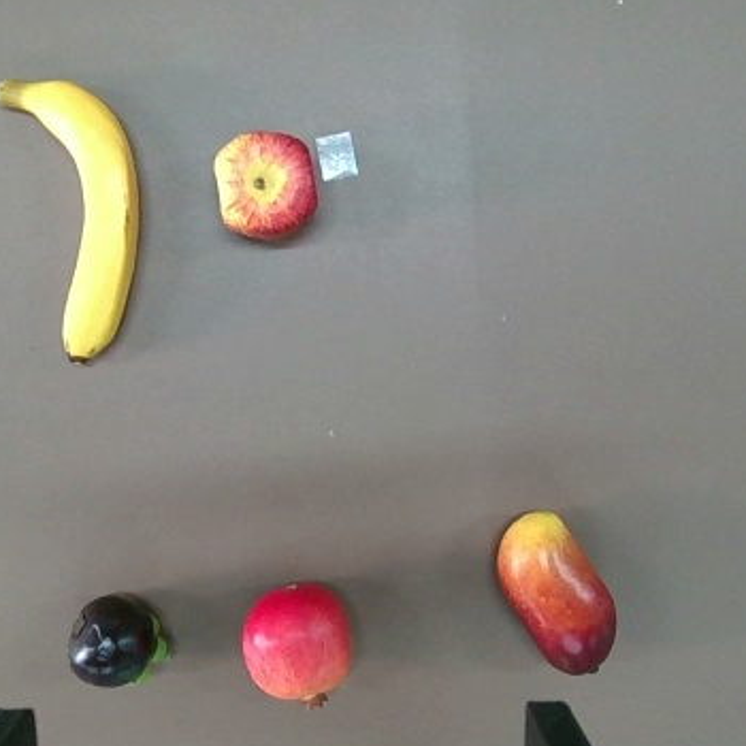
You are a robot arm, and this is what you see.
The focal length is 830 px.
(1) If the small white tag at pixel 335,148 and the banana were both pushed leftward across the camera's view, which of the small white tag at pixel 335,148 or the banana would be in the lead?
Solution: the banana
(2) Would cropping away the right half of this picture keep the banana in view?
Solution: yes
